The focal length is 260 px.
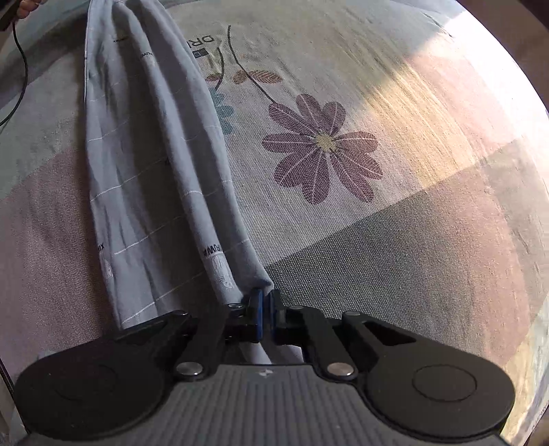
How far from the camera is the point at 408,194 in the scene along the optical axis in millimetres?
201

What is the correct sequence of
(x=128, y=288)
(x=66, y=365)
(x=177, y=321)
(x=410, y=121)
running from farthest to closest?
(x=410, y=121) > (x=128, y=288) > (x=177, y=321) > (x=66, y=365)

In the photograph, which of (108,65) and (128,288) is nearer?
(128,288)

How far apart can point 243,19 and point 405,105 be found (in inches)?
8.58

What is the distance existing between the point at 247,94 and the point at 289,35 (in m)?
0.12

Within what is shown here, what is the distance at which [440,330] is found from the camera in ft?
0.59

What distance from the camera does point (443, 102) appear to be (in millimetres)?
237

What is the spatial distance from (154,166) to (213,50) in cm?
15.7

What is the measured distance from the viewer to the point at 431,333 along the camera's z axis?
0.18 metres

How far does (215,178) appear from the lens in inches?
6.07

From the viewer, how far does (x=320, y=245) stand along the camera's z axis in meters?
0.18

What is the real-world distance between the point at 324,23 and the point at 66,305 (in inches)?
16.42

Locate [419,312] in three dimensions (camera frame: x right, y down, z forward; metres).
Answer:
(0.126, 0.062, 0.181)

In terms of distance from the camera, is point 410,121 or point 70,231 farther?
point 410,121

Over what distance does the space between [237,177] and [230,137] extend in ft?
0.12

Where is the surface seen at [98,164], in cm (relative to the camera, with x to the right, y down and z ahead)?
(-12.9, -5.6, 15.8)

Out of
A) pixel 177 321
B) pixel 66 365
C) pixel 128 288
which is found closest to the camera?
pixel 66 365

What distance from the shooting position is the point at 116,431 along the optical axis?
0.03 metres

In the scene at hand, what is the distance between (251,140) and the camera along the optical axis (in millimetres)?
196

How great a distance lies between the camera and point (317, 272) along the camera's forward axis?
18.0cm

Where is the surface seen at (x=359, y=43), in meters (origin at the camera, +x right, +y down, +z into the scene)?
(0.116, -0.245, 0.238)

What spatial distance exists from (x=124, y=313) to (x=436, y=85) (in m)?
0.42

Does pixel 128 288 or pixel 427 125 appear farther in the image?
pixel 427 125
